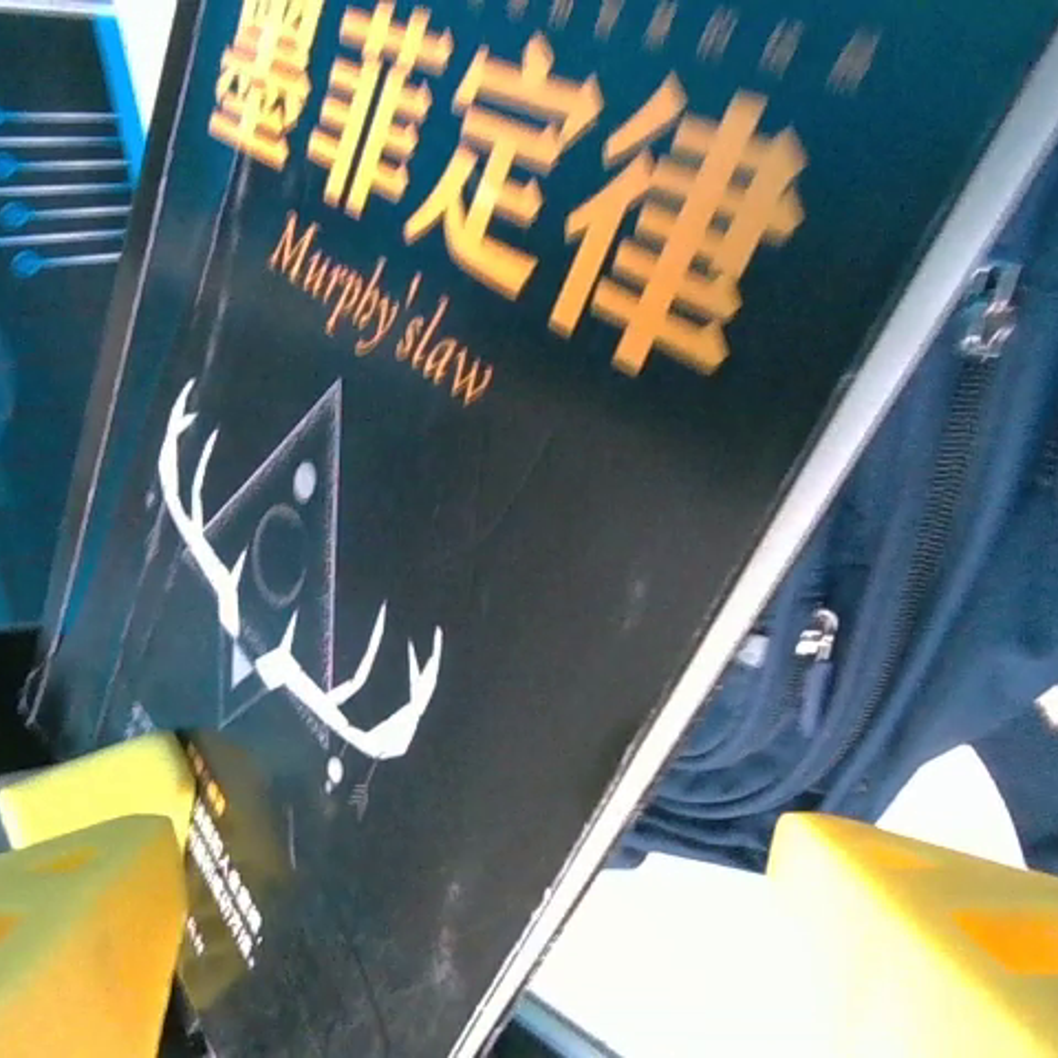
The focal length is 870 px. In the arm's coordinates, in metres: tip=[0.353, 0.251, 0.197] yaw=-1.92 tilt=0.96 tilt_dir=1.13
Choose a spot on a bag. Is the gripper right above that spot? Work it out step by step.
Bag: at (1054, 441)
Going straight down, the gripper lands at: (565, 811)
Gap right in the image ≈ -0.010 m, ignoring height (the point only appears right of the landing spot because of the viewpoint)
Gap up in the image ≈ 0.019 m
Image right, in the arm's axes = (cos(yaw), sin(yaw)) = (cos(-1.92), sin(-1.92)) = (-0.342, -0.940)
Image up, in the arm's axes = (-sin(yaw), cos(yaw)) = (0.940, -0.342)
Move = gap right · image right + gap up · image up = -0.010 · (-0.342, -0.940) + 0.019 · (0.940, -0.342) = (0.021, 0.003) m
New position = tip + move = (0.353, 0.251) + (0.021, 0.003) = (0.374, 0.254) m
Length of the move = √(0.021² + 0.003²) = 0.021 m
Lined up (within 0.02 m)? 0.021 ≥ 0.02, so no
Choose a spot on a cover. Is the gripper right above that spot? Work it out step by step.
Cover: at (459, 441)
Going straight down, the gripper lands at: (565, 811)
Gap right in the image ≈ -0.028 m
Gap up in the image ≈ 0.038 m
Image right, in the arm's axes = (cos(yaw), sin(yaw)) = (cos(-1.92), sin(-1.92)) = (-0.342, -0.940)
Image up, in the arm's axes = (-sin(yaw), cos(yaw)) = (0.940, -0.342)
Move = gap right · image right + gap up · image up = -0.028 · (-0.342, -0.940) + 0.038 · (0.940, -0.342) = (0.045, 0.013) m
New position = tip + move = (0.353, 0.251) + (0.045, 0.013) = (0.398, 0.264) m
Length of the move = √(0.045² + 0.013²) = 0.047 m
Lined up (within 0.02 m)? 0.047 ≥ 0.02, so no
